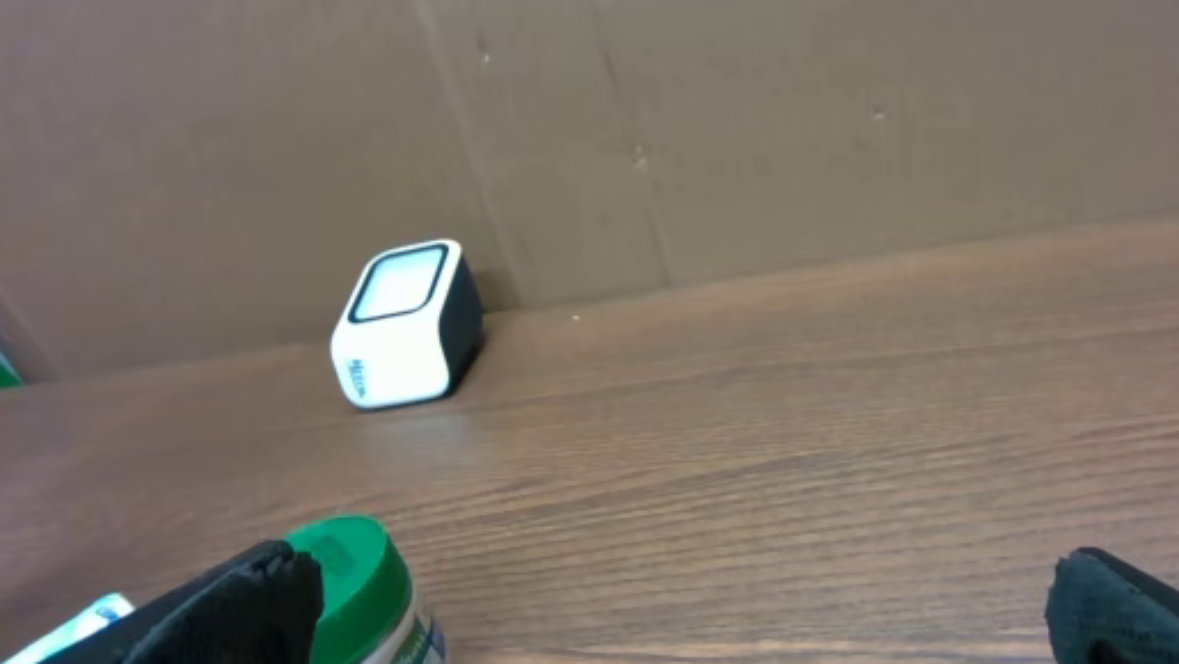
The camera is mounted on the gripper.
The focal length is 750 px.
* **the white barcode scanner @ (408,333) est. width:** 11.6 centimeters
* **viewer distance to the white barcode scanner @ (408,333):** 55.0 centimeters
